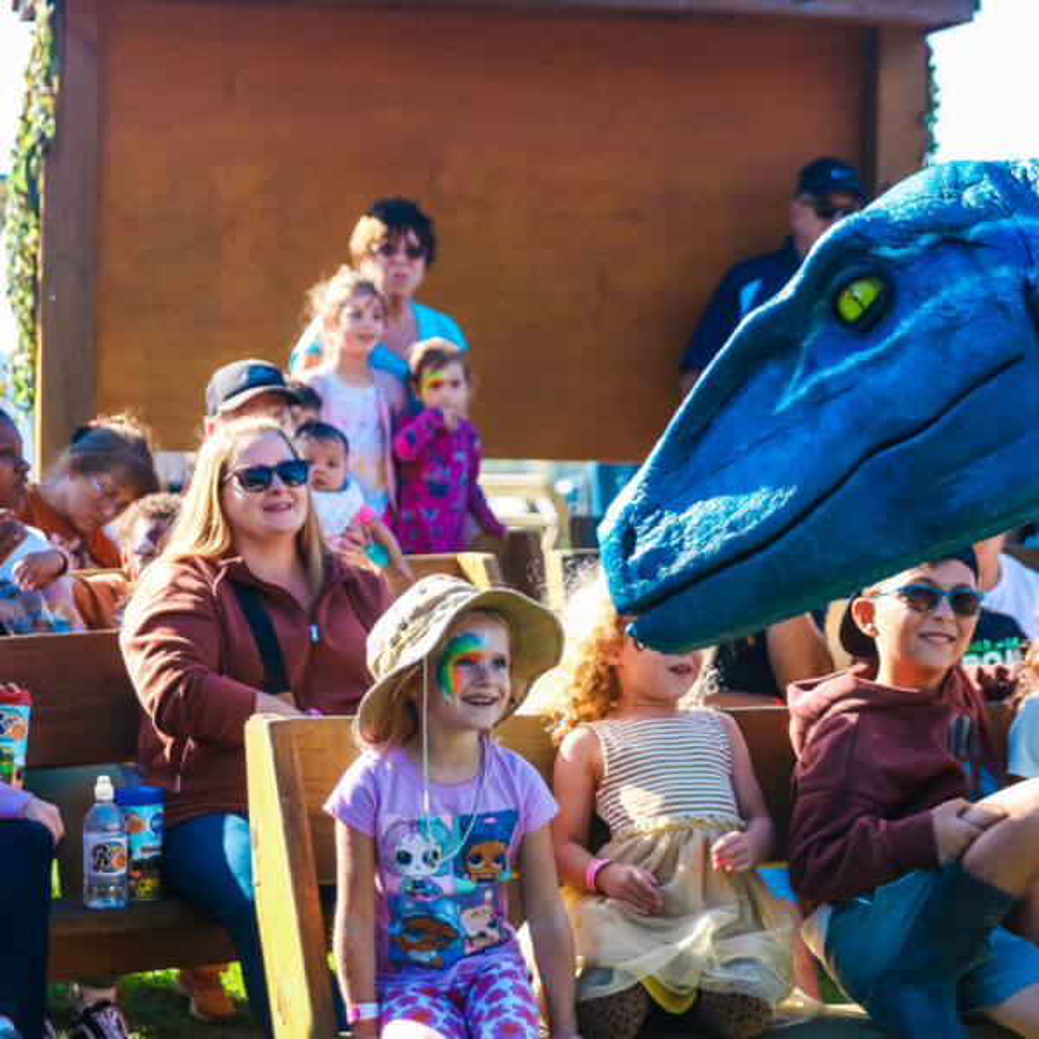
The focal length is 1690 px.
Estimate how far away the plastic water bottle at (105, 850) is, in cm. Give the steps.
Edge pixels: (105, 774), (105, 909)
True size ≈ 30.0 cm
Apparent size = 909 - 774 = 135 px
Depth = focal length × true size / apparent size = 1690 × 30.0 / 135 = 375.6 cm
